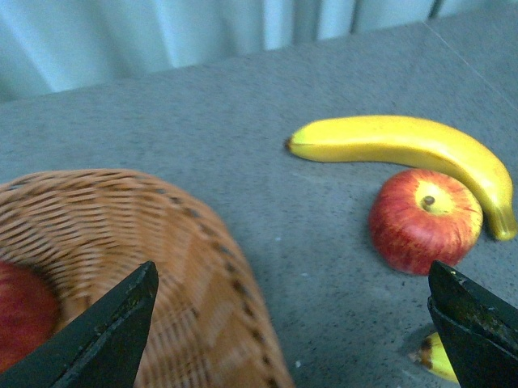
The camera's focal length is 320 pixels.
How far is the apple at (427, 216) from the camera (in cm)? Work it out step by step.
True size ≈ 7.2 cm
Edges: (400, 271), (447, 176)
Size in the image = √((447 - 400)² + (271 - 176)²) = 106 px
Depth = focal length × true size / size in the image = 320 × 7.2 / 106 = 21.7 cm
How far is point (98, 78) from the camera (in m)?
0.39
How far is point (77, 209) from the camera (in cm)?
22.7
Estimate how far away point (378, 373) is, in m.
0.21
